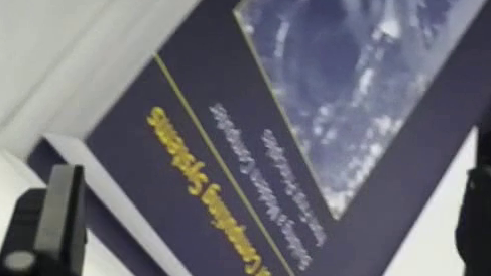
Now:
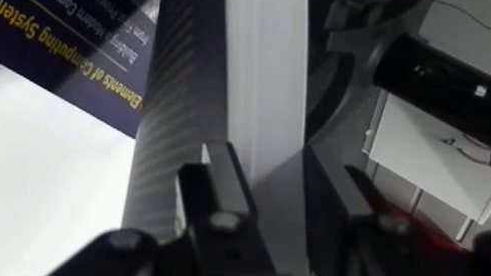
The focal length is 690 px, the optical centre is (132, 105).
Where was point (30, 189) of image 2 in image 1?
out of view
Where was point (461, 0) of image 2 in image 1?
out of view
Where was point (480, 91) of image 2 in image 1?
out of view
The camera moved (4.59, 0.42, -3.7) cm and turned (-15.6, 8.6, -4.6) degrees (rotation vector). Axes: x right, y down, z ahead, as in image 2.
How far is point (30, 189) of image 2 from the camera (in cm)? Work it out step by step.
Same point in image 1: out of view, so can't triangulate
Estimated depth ~ 41.0 cm
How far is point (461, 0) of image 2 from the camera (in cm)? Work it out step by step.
Same point in image 1: out of view, so can't triangulate
Estimated depth ~ 281.8 cm
